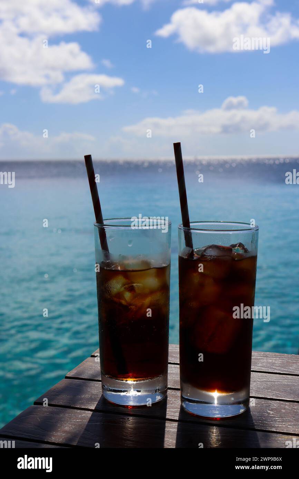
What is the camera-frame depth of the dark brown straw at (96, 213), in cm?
41.4
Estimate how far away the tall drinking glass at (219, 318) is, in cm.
38.3
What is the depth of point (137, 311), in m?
0.406
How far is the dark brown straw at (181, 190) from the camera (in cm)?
40.4
